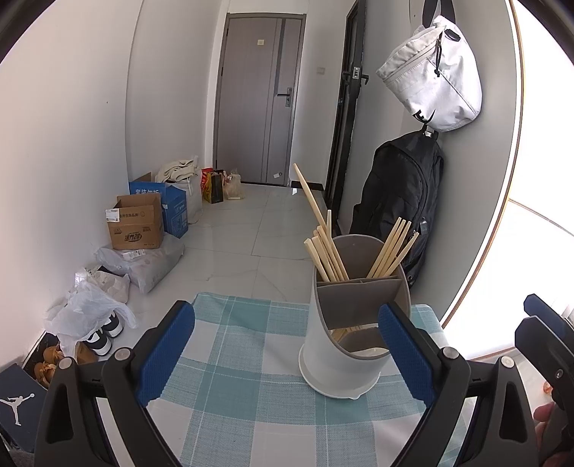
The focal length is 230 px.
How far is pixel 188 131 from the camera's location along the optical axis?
182.4 centimetres

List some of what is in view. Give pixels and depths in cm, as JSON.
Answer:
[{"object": "blue-and-white checked tablecloth", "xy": [247, 392], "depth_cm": 23.6}, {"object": "grey door", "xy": [258, 95], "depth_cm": 213.4}, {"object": "white utensil holder", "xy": [334, 358], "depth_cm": 20.0}, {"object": "white bag", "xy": [433, 77], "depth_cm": 31.3}, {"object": "black backpack", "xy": [399, 209], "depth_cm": 47.6}]

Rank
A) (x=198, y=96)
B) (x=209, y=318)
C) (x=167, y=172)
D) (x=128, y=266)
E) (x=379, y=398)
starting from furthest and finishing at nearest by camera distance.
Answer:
(x=198, y=96) > (x=167, y=172) > (x=128, y=266) > (x=209, y=318) > (x=379, y=398)

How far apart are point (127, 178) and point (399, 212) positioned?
129.1 cm

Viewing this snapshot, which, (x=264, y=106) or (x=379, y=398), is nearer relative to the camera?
(x=379, y=398)

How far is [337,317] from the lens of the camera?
247 mm

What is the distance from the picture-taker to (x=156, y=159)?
4.555ft

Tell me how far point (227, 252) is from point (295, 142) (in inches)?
62.33

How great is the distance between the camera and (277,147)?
239.6 centimetres

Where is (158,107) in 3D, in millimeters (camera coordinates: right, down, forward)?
(-857, -856, 1242)

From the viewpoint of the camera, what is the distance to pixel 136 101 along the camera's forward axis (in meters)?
0.977

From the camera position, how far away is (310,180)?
2.541 m

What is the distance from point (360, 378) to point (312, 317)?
0.091m

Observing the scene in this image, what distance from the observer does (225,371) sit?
0.848 ft

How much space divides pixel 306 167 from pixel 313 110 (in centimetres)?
63.1

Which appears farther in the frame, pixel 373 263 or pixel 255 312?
pixel 255 312

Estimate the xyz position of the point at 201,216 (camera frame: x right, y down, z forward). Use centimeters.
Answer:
(-63.1, -12.8, 165.2)

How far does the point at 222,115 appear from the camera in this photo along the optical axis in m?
2.235
